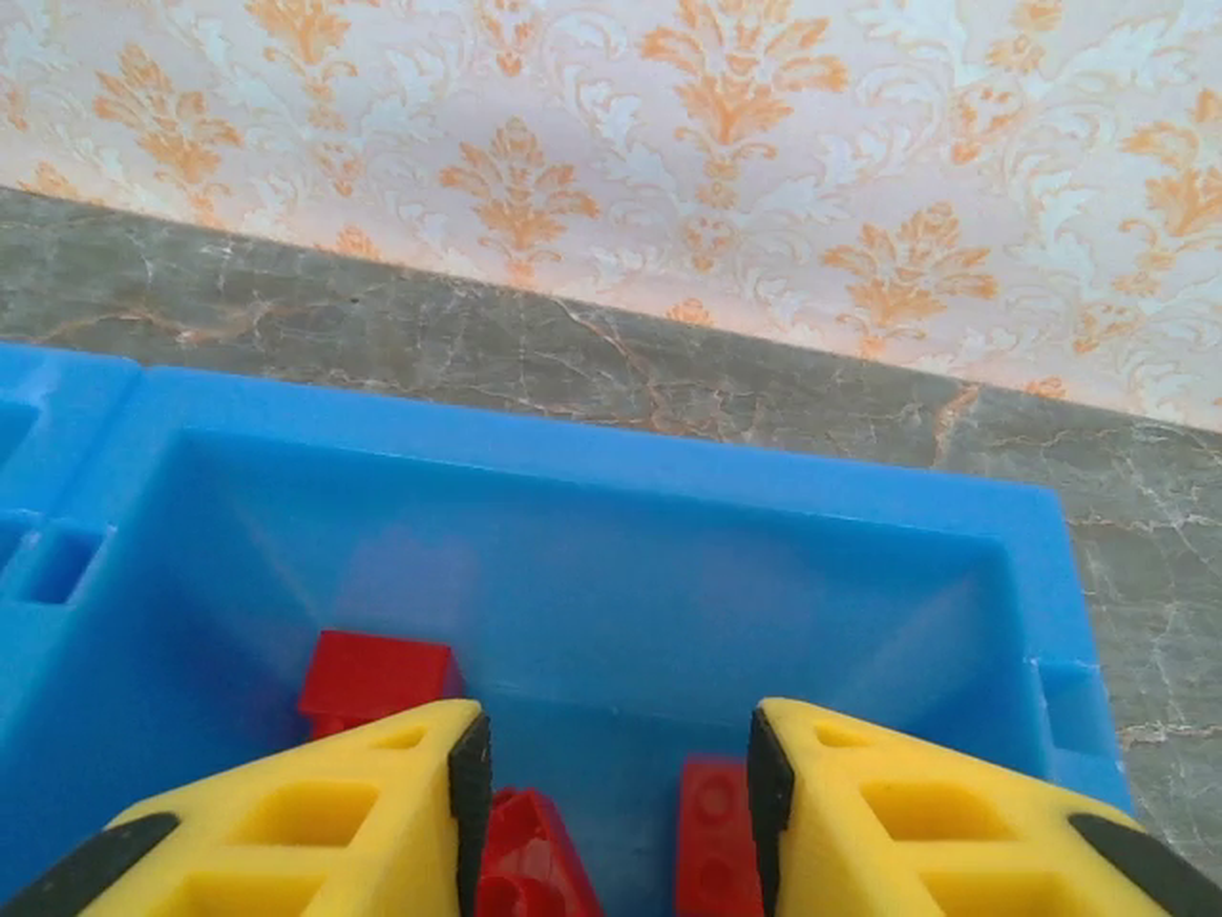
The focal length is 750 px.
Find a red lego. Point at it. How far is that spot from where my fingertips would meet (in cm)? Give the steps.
Where the fingertips would meet: pixel (621, 733), depth ≈ 9.3 cm
Red lego: pixel (363, 679), depth ≈ 17.2 cm
Forward = object depth − fingertip depth = 17.2 − 9.3 = 7.9 cm
Right of the fingertips ≈ -5.9 cm
Down from the fingertips ≈ 1.7 cm
Straight-line distance = √(forward² + right² + down²) = √(7.9² + (-5.9)² + 1.7²) = 10.0 cm
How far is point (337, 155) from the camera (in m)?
0.280
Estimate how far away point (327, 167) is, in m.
0.285
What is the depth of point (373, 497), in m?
0.126
